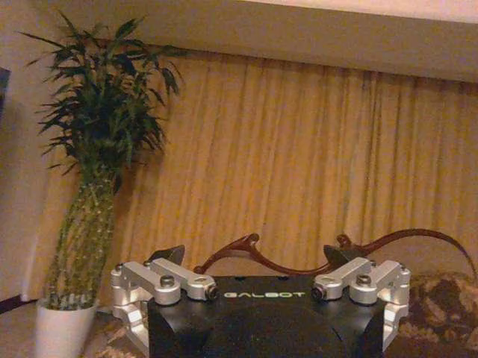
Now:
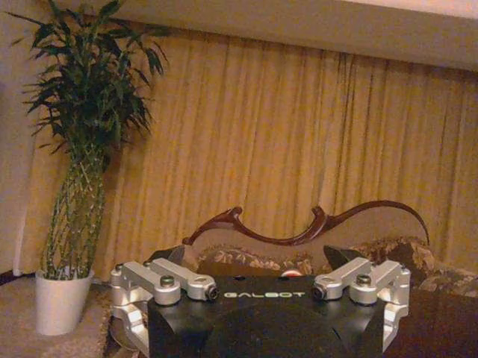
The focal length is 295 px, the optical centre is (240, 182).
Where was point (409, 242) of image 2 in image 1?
[454, 279]
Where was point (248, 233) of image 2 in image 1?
[265, 262]
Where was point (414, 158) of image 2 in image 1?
[451, 183]
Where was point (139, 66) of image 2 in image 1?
[155, 87]
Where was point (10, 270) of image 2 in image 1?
[18, 295]
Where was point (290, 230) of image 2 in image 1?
[313, 261]
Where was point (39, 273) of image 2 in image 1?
[41, 301]
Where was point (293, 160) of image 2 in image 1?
[316, 184]
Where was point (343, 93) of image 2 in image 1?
[368, 113]
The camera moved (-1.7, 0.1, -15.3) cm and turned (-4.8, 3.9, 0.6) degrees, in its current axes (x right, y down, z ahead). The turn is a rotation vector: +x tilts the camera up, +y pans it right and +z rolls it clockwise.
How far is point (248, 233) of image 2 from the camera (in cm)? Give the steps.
In image 1: (265, 262)
Lens distortion: small
Without the rotation = (265, 262) rotated by (4.8, -3.9, -0.6) degrees = (245, 236)
Parallax in x = 245 - 248 = -3 px, too small to triangulate
Estimated depth ~ 201.5 cm
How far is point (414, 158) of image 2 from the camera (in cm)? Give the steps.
In image 1: (451, 183)
Lens distortion: small
Without the rotation = (451, 183) rotated by (4.8, -3.9, -0.6) degrees = (423, 157)
Parallax in x = 423 - 414 = 9 px, too small to triangulate
Estimated depth ~ 260.4 cm
